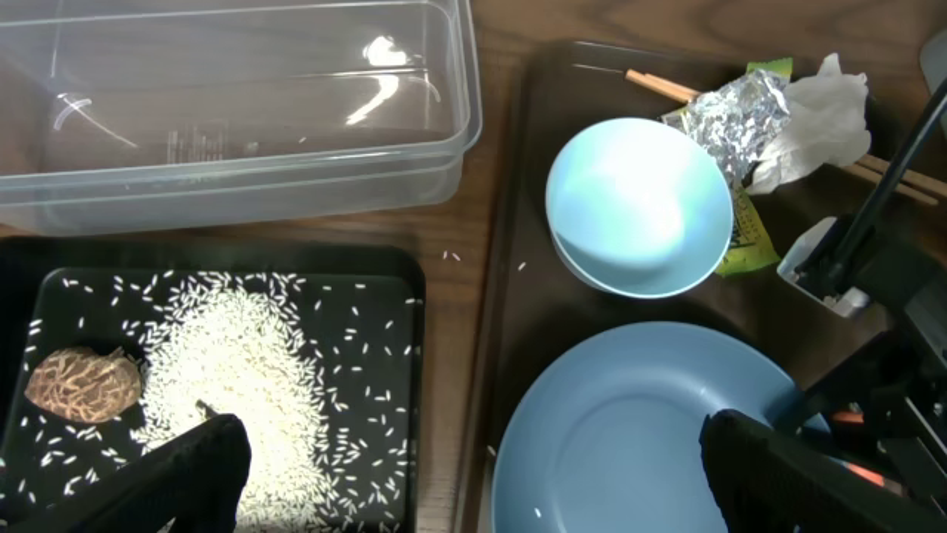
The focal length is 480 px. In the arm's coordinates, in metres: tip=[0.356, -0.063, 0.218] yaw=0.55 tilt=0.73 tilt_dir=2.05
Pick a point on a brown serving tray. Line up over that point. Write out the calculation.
Brown serving tray: at (543, 310)
Going straight down, the gripper lands at: (450, 412)
Error right in the picture ≈ 0.062 m
Error up in the picture ≈ 0.068 m
Picture right, in the arm's axes = (cos(yaw), sin(yaw)) = (cos(0.55), sin(0.55)) = (0.853, 0.523)
Picture up, in the arm's axes = (-sin(yaw), cos(yaw)) = (-0.523, 0.853)
Move = error right × picture right + error up × picture up = 0.062 × (0.853, 0.523) + 0.068 × (-0.523, 0.853) = (0.017, 0.090) m
New position = tip + move = (0.356, -0.063) + (0.017, 0.090) = (0.373, 0.027) m
Distance to move = √(0.017² + 0.090²) = 0.092 m
Lined up before moving (within 0.02 m)? 0.092 ≥ 0.02, so no
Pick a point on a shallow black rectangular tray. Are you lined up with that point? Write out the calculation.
Shallow black rectangular tray: at (40, 261)
Going straight down, the gripper lands at: (450, 412)
Error right in the picture ≈ -0.271 m
Error up in the picture ≈ 0.091 m
Picture right, in the arm's axes = (cos(yaw), sin(yaw)) = (cos(0.55), sin(0.55)) = (0.853, 0.523)
Picture up, in the arm's axes = (-sin(yaw), cos(yaw)) = (-0.523, 0.853)
Move = error right × picture right + error up × picture up = -0.271 × (0.853, 0.523) + 0.091 × (-0.523, 0.853) = (-0.279, -0.064) m
New position = tip + move = (0.356, -0.063) + (-0.279, -0.064) = (0.077, -0.127) m
Distance to move = √((-0.279)² + (-0.064)²) = 0.286 m
Lined up (within 0.02 m)? 0.286 ≥ 0.02, so no
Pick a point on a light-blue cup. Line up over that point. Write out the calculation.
Light-blue cup: at (639, 208)
Going straight down, the gripper lands at: (450, 412)
Error right in the picture ≈ 0.132 m
Error up in the picture ≈ 0.142 m
Picture right, in the arm's axes = (cos(yaw), sin(yaw)) = (cos(0.55), sin(0.55)) = (0.853, 0.523)
Picture up, in the arm's axes = (-sin(yaw), cos(yaw)) = (-0.523, 0.853)
Move = error right × picture right + error up × picture up = 0.132 × (0.853, 0.523) + 0.142 × (-0.523, 0.853) = (0.038, 0.190) m
New position = tip + move = (0.356, -0.063) + (0.038, 0.190) = (0.394, 0.127) m
Distance to move = √(0.038² + 0.190²) = 0.194 m
Lined up before moving (within 0.02 m)? 0.194 ≥ 0.02, so no
